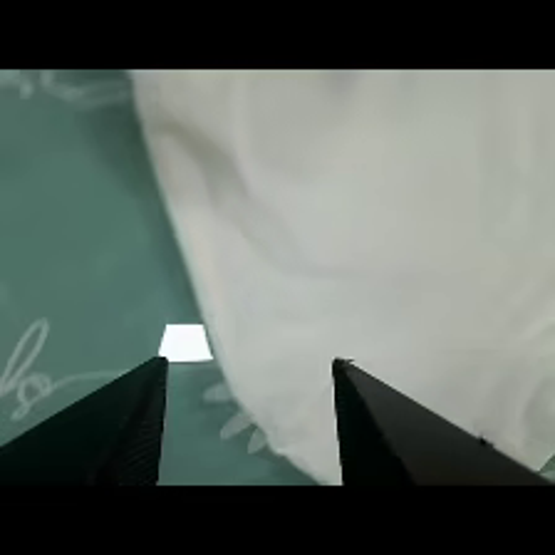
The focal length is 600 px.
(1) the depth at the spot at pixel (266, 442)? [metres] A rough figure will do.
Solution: 0.30 metres
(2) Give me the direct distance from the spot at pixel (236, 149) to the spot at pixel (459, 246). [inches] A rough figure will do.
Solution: 6 inches
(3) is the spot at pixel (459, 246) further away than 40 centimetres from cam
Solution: no
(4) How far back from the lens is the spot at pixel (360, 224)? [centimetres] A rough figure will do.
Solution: 26 centimetres
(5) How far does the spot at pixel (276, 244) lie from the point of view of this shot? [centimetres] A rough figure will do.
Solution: 25 centimetres
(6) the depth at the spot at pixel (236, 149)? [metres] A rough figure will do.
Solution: 0.22 metres
